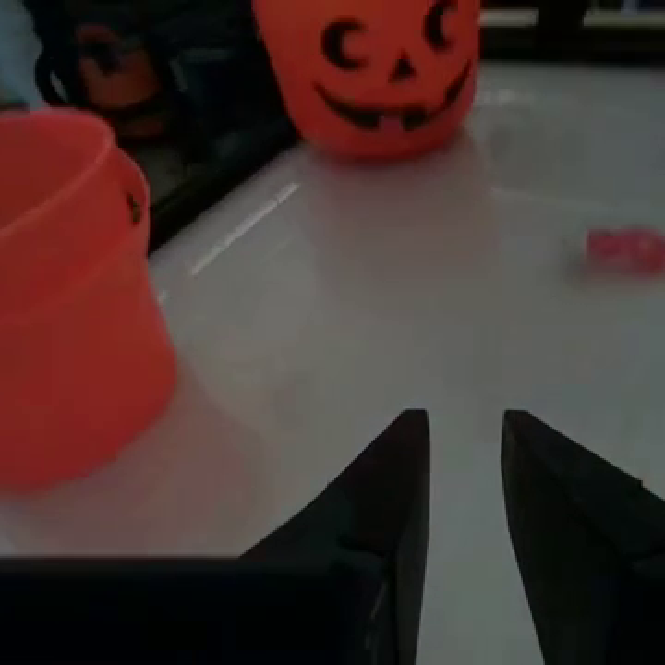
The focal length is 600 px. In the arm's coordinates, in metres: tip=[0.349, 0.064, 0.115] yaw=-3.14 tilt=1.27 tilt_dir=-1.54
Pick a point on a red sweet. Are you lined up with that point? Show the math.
Red sweet: at (628, 250)
Spot straight below the gripper: below the picture
Gap right in the picture: about 0.095 m
Gap up in the picture: about 0.207 m
Picture right, in the arm's axes = (cos(yaw), sin(yaw)) = (cos(-3.14), sin(-3.14)) = (-1.000, -0.002)
Picture up, in the arm's axes = (-sin(yaw), cos(yaw)) = (0.002, -1.000)
Move = gap right * picture right + gap up * picture up = 0.095 * (-1.000, -0.002) + 0.207 * (0.002, -1.000) = (-0.095, -0.207) m
New position = tip + move = (0.349, 0.064) + (-0.095, -0.207) = (0.254, -0.143) m
Distance to move = sqrt((-0.095)^2 + (-0.207)^2) = 0.228 m
Lined up (within 0.02 m)? 0.228 >= 0.02, so no
